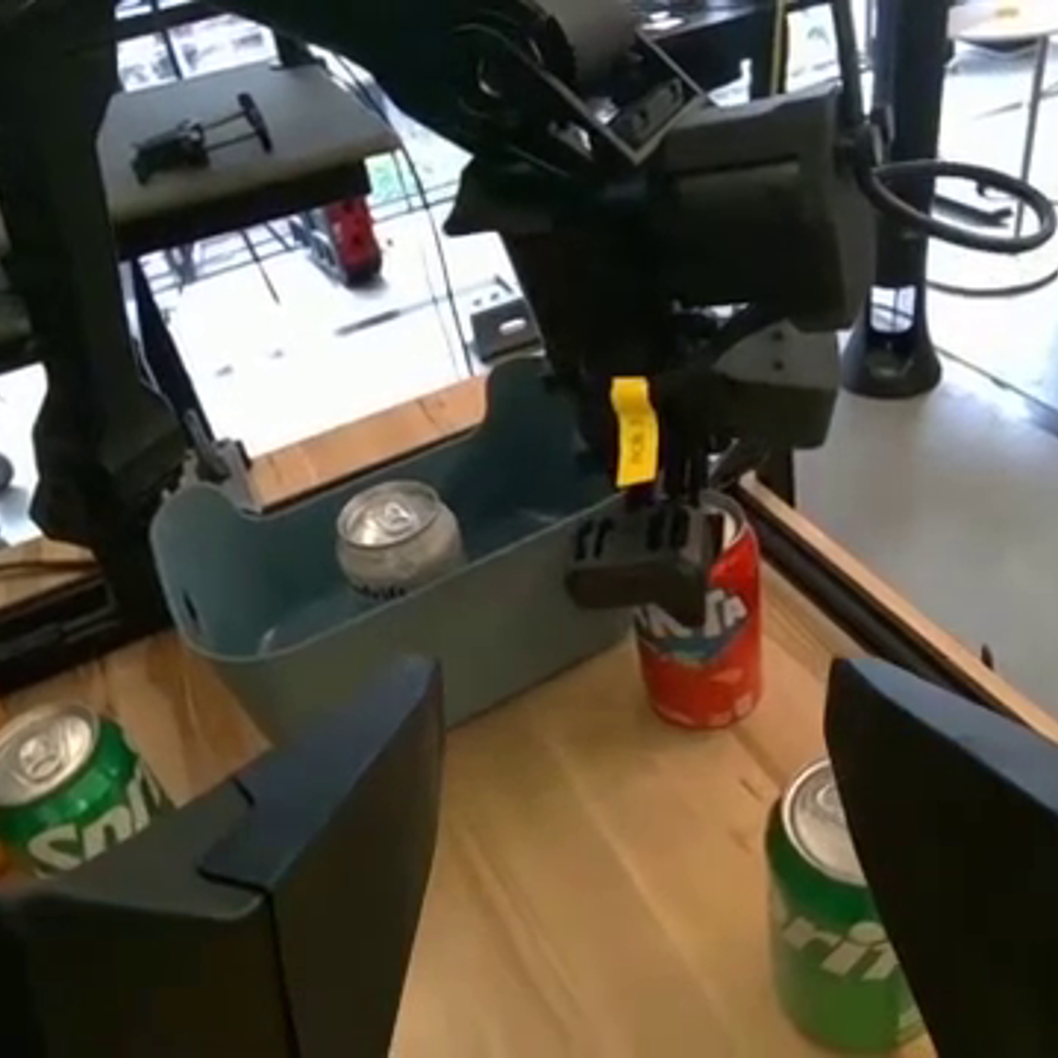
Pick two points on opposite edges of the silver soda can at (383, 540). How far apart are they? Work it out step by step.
Real size ≈ 6.5 cm
Edge pixels: (339, 561), (451, 511)
Apparent size = √((451 − 339)² + (561 − 511)²) = 123 px
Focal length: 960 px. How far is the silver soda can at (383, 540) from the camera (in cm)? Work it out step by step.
Distance from the camera = focal length × real size ÷ apparent size = 960 × 6.5 ÷ 123 = 50.7 cm
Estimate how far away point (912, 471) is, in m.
2.039
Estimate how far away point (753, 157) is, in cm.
30.8
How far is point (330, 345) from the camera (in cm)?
283.9
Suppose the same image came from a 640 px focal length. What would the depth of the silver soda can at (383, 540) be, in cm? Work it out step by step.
Distance from the camera = focal length × real size ÷ apparent size = 640 × 6.5 ÷ 123 = 33.8 cm
